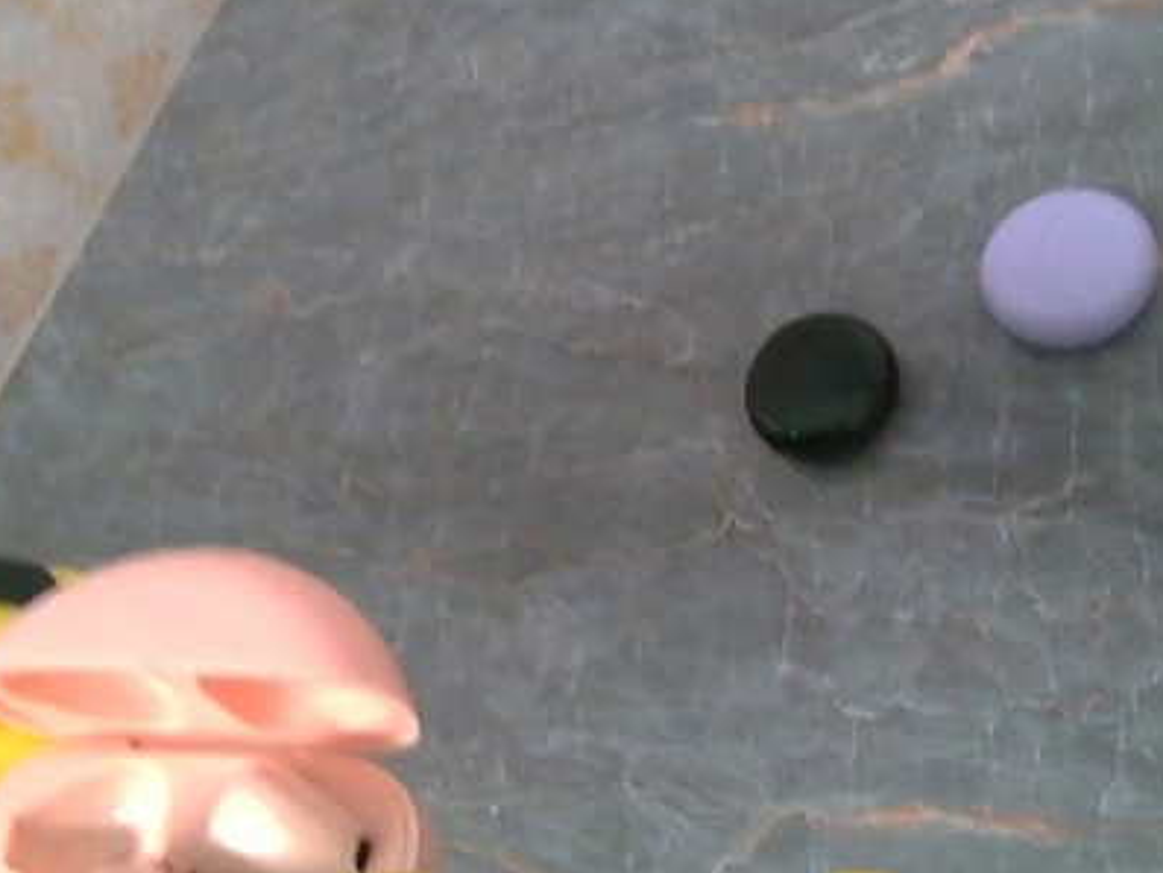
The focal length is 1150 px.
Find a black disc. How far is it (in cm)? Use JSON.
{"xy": [821, 385], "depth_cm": 35.2}
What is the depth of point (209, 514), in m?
0.497
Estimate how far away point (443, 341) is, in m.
0.466
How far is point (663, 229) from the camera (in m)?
0.432
